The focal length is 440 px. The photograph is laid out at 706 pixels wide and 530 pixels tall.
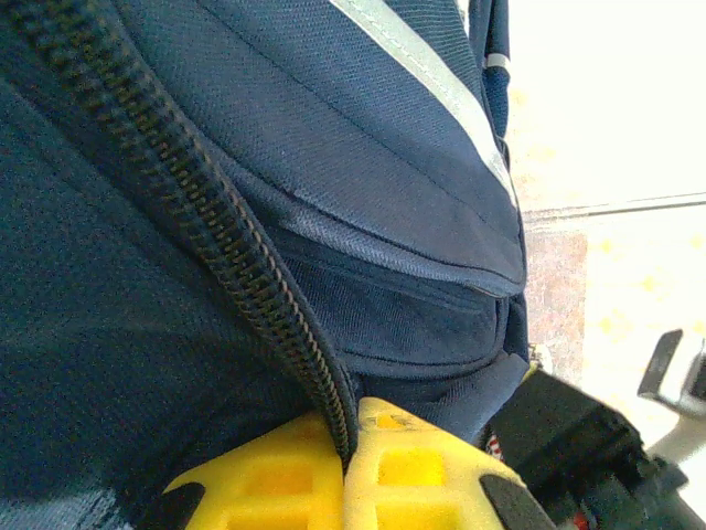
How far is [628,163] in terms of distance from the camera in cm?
64.6

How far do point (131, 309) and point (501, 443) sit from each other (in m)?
0.221

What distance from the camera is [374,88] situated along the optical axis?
0.100m

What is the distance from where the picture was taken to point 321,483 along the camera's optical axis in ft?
0.203

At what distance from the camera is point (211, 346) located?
0.069 metres

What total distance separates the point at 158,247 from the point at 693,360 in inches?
10.39

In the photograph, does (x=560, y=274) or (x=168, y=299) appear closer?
(x=168, y=299)

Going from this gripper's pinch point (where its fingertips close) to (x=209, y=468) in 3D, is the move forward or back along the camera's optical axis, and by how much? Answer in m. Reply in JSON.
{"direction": "back", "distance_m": 0.027}

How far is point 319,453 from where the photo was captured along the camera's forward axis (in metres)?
0.070

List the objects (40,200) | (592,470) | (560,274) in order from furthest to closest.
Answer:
(560,274), (592,470), (40,200)

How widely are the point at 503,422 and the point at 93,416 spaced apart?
0.219 m

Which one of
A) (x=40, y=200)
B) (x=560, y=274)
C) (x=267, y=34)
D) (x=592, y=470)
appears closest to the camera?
(x=40, y=200)

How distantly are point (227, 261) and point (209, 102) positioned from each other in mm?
28

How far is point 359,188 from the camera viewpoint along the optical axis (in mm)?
95

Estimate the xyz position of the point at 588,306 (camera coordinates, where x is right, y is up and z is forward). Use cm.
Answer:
(42.9, -7.2, 76.7)

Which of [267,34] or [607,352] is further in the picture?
[607,352]

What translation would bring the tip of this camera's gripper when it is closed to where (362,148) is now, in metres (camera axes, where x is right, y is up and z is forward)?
(0.002, 0.062, 0.006)

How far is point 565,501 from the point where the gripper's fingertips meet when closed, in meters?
0.163

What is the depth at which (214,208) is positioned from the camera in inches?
2.11

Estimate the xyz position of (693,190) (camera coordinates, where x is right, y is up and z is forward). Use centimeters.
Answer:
(54.3, 11.9, 67.4)

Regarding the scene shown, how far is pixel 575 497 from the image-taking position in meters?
0.199

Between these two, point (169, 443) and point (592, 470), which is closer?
point (169, 443)

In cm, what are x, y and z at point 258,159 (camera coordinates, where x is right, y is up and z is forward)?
(-1.5, 1.8, 7.4)

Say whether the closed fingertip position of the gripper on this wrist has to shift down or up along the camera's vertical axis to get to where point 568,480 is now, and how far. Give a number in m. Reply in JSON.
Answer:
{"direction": "down", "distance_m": 0.071}

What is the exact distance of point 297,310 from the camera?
5.9 centimetres

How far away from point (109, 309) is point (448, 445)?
56 mm

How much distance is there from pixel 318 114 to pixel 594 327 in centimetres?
80.5
